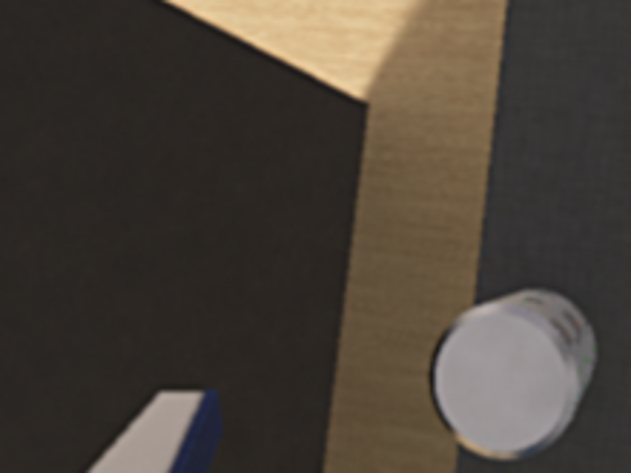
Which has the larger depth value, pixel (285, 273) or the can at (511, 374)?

Pixel (285, 273) is further.

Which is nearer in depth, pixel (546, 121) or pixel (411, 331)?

Pixel (546, 121) sits closer.

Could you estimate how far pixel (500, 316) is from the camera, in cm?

Somewhere near 35.4cm.

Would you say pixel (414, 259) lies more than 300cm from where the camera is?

no

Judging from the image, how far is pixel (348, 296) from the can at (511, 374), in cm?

My estimate is 82.3cm.

